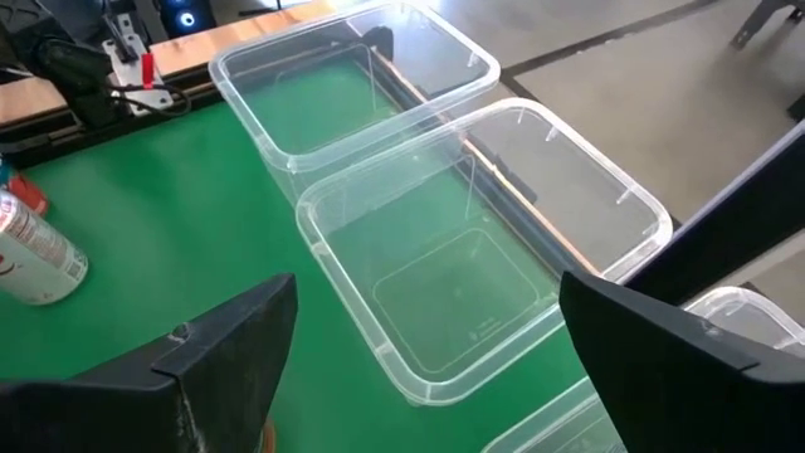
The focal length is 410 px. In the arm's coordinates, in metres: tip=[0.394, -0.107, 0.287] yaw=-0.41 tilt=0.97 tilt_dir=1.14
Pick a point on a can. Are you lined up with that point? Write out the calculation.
Can: pixel (43, 263)
Spot straight below the gripper: (403, 446)
Error right in the picture ≈ -0.339 m
Error up in the picture ≈ 0.141 m
Picture right, in the arm's axes = (cos(yaw), sin(yaw)) = (cos(-0.41), sin(-0.41)) = (0.917, -0.399)
Picture up, in the arm's axes = (-sin(yaw), cos(yaw)) = (0.399, 0.917)
Move = error right × picture right + error up × picture up = -0.339 × (0.917, -0.399) + 0.141 × (0.399, 0.917) = (-0.255, 0.265) m
Goal = tip + move = (0.394, -0.107) + (-0.255, 0.265) = (0.139, 0.158) m
Distance to move = √((-0.255)² + 0.265²) = 0.368 m
Lined up (within 0.02 m)? 0.368 ≥ 0.02, so no
